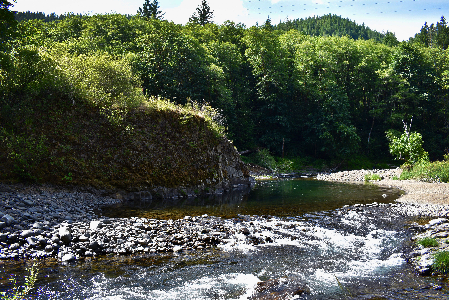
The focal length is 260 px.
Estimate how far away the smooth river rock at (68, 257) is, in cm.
671.9
